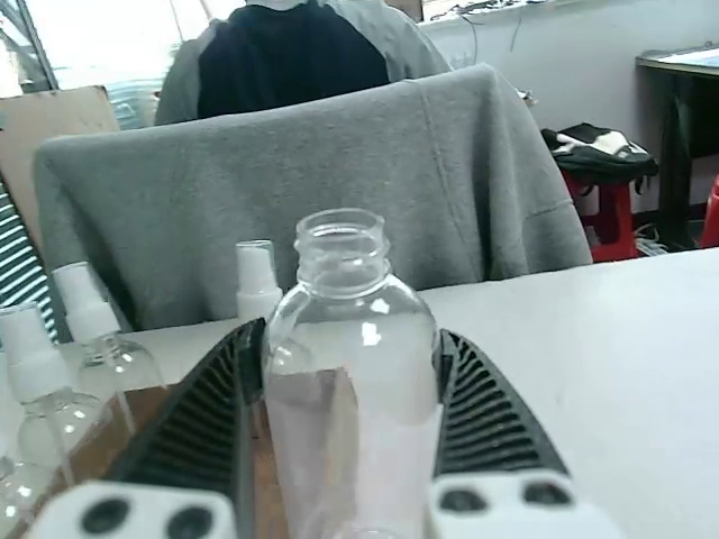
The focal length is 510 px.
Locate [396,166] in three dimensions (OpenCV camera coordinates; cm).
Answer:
(2.4, -9.7, 47.3)

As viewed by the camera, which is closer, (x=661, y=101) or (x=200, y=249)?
(x=200, y=249)

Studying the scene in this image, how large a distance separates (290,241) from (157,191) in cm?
13.2

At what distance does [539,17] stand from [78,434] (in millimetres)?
2258

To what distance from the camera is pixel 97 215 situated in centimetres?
49.6

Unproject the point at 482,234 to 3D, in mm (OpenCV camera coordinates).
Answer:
(118, -38, 532)

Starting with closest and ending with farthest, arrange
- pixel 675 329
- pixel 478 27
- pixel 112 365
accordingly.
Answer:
1. pixel 112 365
2. pixel 675 329
3. pixel 478 27

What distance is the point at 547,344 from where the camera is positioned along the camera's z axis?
413mm

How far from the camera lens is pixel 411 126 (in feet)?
1.514

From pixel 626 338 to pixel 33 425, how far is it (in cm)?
40.3

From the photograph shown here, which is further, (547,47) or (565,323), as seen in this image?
(547,47)

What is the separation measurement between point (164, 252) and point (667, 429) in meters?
0.457

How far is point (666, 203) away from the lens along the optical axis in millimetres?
2120

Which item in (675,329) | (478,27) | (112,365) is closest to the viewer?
(112,365)

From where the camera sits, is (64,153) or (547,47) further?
(547,47)

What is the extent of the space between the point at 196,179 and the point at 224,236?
0.062 meters

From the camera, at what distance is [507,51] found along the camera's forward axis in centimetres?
209.4

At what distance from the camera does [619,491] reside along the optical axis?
278 mm

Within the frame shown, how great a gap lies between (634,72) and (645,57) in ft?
0.310

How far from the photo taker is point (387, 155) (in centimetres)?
46.7

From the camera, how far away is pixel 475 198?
509mm

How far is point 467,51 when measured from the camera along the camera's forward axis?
2100mm

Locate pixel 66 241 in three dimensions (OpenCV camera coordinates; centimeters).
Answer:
(-30.4, -2.8, 51.0)
